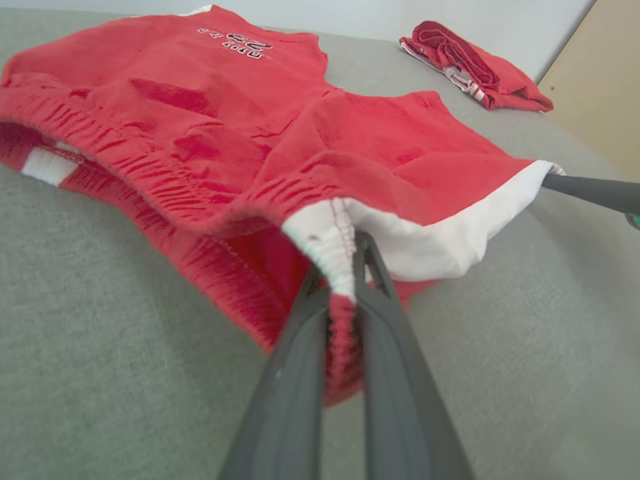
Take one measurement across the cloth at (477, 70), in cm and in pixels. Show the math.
Real size ≈ 21.4 cm
Edges: (415, 27), (535, 110)
Apparent size = √((535 - 415)² + (110 - 27)²) = 146 px
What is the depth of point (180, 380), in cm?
13.4
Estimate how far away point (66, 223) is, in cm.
15.2
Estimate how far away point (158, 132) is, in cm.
17.5
